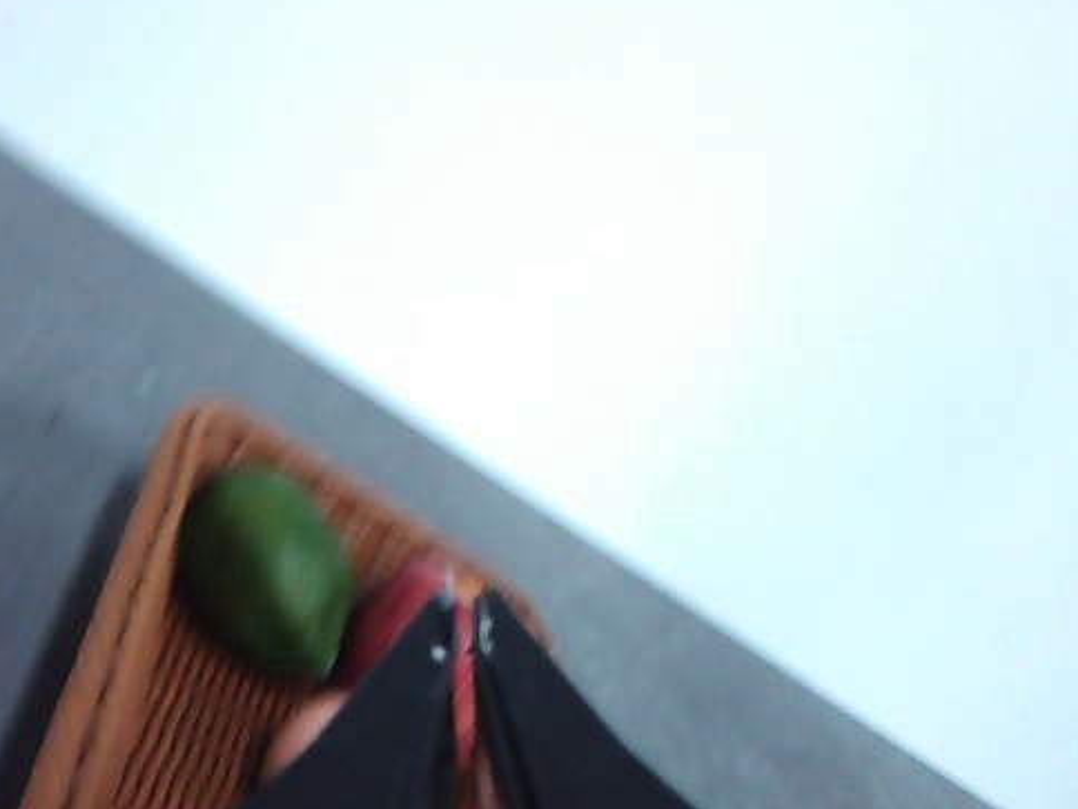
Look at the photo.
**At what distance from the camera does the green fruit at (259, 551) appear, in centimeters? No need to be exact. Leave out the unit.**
37

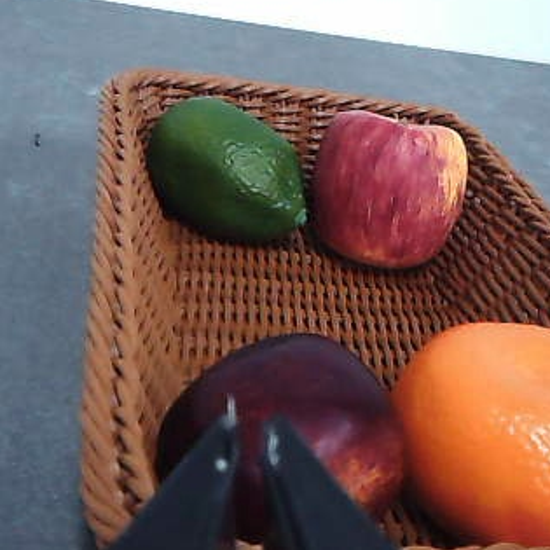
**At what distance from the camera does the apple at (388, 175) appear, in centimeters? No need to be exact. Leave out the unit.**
34

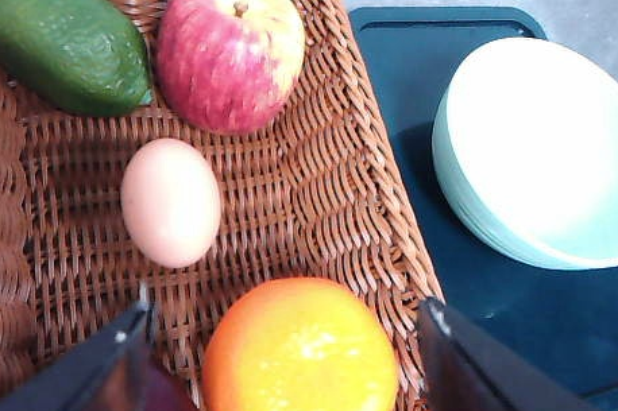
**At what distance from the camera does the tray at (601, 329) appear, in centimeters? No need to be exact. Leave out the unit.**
36

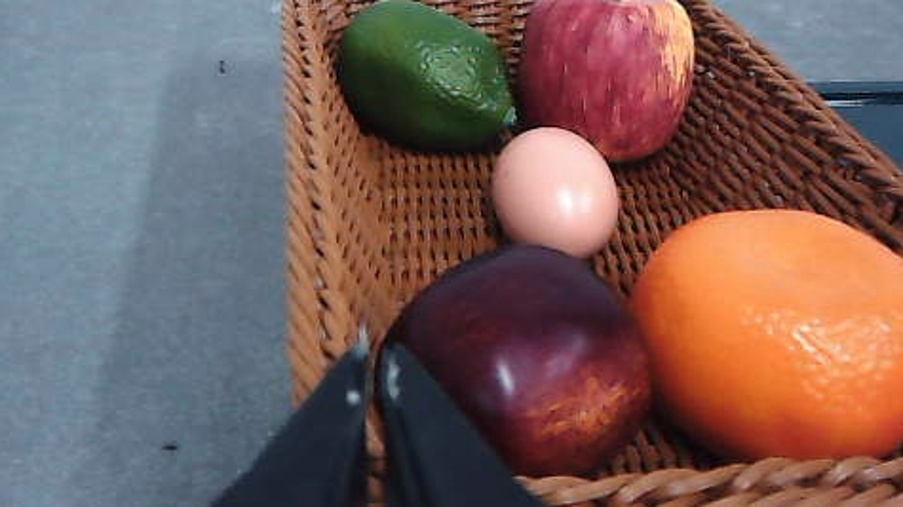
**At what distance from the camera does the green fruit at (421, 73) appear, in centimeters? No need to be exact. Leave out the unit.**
35

